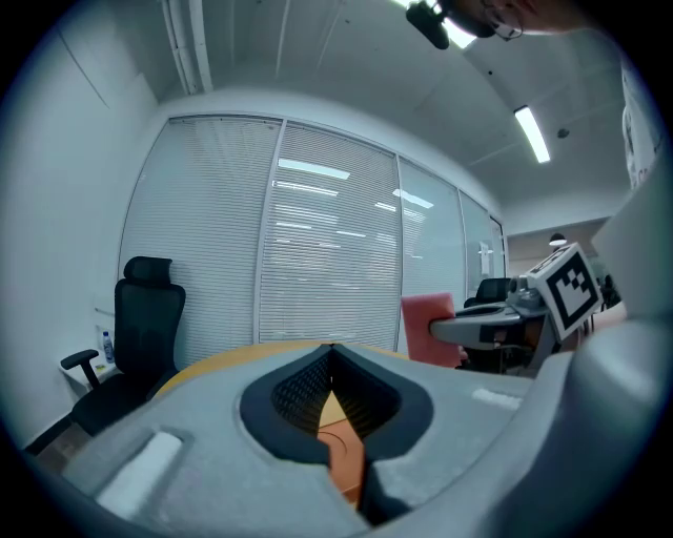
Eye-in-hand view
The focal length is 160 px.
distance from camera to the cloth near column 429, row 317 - 18 centimetres.
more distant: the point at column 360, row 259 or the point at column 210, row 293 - The point at column 360, row 259.
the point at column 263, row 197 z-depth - 101 centimetres.
